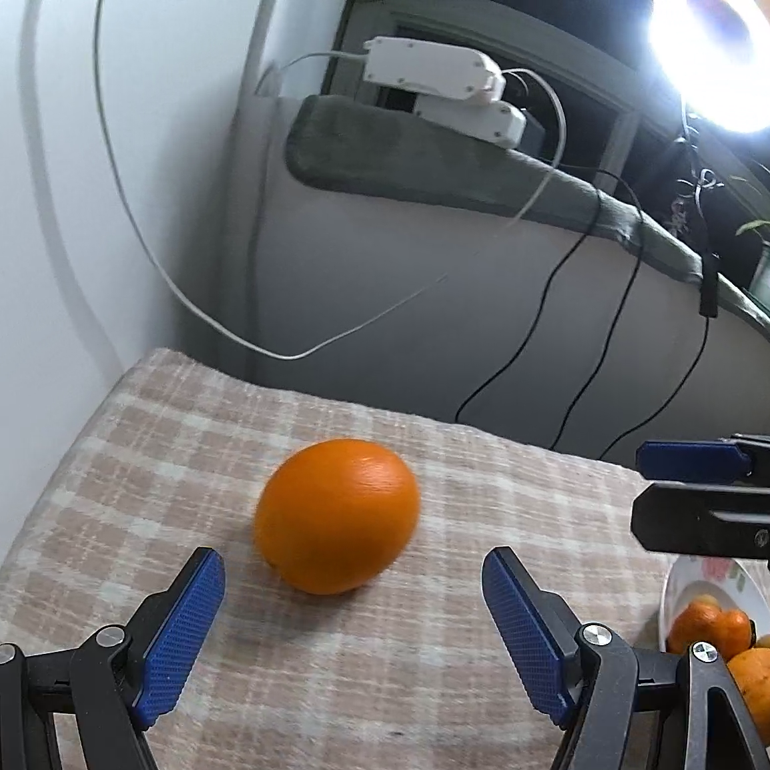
I need the width of the large orange at (337, 510). (in centimetres) Reply in plain English. That'd be about 7.0 cm.
Using depth, how far is the beige checked cloth at (363, 727) from the large orange at (337, 510) (centimetres)? Reply in plain English. Straight line: 9.2 cm.
Camera distance of the large orange at (337, 510) (centimetres)? Reply in plain English. 15.3 cm from the camera.
